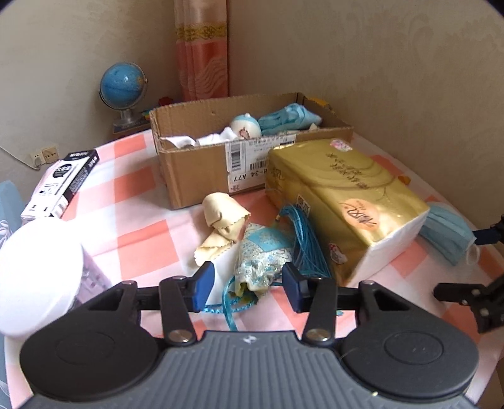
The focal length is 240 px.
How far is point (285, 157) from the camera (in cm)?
20.2
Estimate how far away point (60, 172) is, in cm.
26.4
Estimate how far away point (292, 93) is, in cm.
33.4
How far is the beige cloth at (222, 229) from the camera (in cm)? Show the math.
Physical size ≈ 5.6 cm
Edges: (218, 255), (228, 194)
Apparent size = √((228 - 218)² + (255 - 194)²) = 62 px
Depth = focal length × physical size / apparent size = 240 × 5.6 / 62 = 21.7 cm
